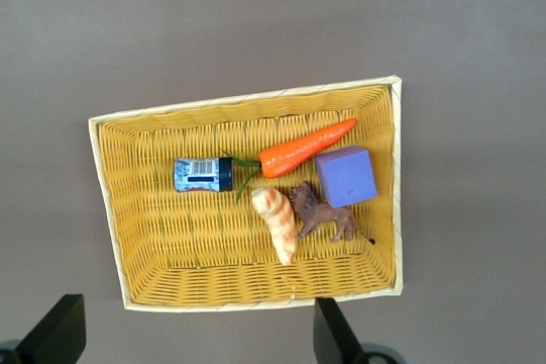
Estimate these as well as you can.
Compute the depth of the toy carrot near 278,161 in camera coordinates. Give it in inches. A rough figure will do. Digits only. 21
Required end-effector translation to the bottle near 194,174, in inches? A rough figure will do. left by 1, up by 0 and forward by 14
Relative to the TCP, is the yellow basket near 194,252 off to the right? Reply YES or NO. NO
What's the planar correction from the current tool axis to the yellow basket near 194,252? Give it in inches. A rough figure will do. left by 2 and down by 5
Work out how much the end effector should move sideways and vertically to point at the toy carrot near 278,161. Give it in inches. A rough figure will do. right by 3 and up by 1
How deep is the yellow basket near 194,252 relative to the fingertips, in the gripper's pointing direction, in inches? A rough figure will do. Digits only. 16
